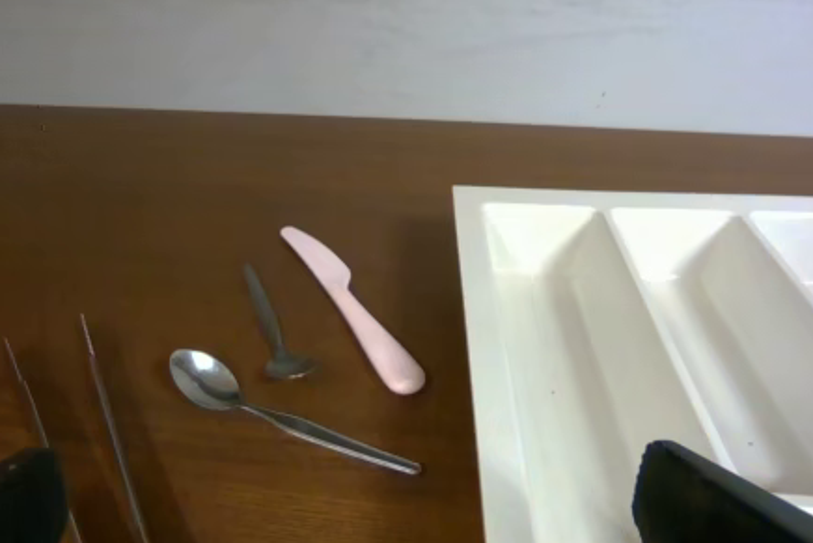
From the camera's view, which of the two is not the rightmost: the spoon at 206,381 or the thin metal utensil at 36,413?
the thin metal utensil
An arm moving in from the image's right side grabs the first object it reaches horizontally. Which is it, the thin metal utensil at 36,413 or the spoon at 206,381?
the spoon
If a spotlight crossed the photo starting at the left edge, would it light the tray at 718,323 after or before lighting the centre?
after
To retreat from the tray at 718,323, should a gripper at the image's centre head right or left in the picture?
left
